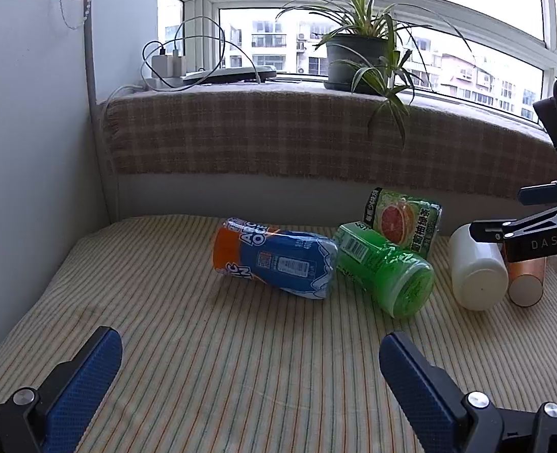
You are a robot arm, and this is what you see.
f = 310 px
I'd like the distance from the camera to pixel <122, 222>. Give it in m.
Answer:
0.470m.
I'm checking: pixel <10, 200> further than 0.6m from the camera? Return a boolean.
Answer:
False
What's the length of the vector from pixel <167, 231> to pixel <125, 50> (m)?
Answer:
0.394m.
